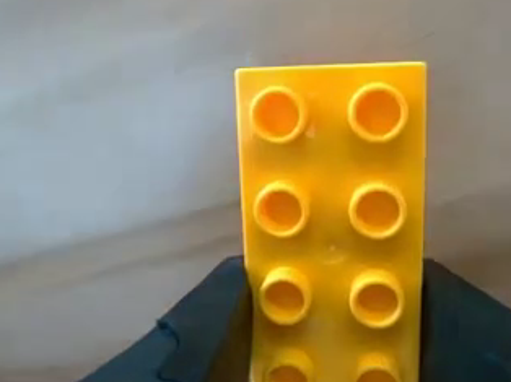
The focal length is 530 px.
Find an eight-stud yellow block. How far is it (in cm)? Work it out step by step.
Pixel: (331, 117)
Edge pixels: (244, 236), (422, 236)
Apparent size = 422 - 244 = 178 px
Physical size ≈ 3.0 cm
Depth = focal length * physical size / apparent size = 530 * 3.0 / 178 = 8.9 cm
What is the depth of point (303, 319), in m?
0.092
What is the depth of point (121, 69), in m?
0.126
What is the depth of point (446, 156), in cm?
11.5
